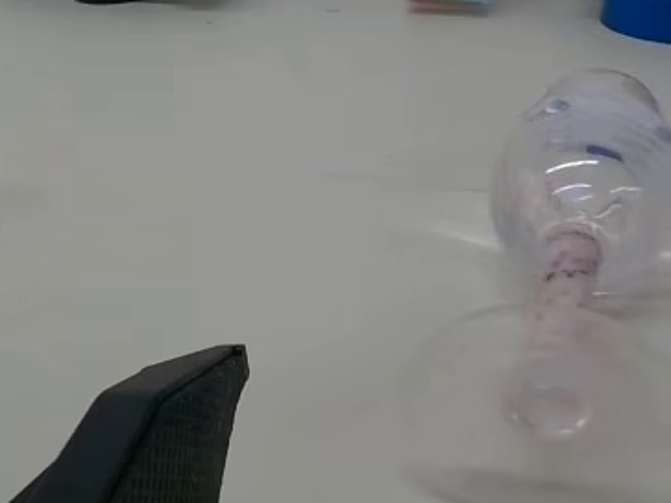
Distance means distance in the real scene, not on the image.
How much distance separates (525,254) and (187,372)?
176 mm

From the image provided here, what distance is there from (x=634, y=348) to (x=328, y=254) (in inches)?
4.67

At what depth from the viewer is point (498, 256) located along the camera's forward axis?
0.895 feet

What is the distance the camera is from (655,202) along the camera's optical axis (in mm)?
231

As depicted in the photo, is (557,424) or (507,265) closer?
(557,424)

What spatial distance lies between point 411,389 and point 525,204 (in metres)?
0.075

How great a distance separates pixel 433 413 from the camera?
201mm

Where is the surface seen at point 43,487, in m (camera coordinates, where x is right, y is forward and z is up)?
(-0.026, 0.066, -0.021)

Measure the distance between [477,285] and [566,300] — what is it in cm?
4.5

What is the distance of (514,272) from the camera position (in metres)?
0.261

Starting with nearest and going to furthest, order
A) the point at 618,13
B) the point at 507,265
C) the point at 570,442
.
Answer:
the point at 570,442, the point at 507,265, the point at 618,13

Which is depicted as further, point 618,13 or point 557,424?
point 618,13

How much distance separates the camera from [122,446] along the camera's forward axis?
2.76 inches

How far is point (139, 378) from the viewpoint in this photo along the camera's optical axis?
3.37 inches

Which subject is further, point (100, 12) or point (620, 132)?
point (100, 12)

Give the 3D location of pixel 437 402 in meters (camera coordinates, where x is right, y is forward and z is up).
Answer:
(0.029, 0.205, -0.043)

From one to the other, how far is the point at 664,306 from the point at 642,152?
2.07 inches

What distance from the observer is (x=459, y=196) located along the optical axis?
0.319 metres

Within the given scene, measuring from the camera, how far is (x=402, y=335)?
232 millimetres

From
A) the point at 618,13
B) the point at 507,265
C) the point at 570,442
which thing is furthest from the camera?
the point at 618,13

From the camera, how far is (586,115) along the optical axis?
0.786 ft

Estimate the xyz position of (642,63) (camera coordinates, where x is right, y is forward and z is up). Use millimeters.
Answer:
(208, 482, 128)

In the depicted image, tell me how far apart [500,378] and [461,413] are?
0.019 meters
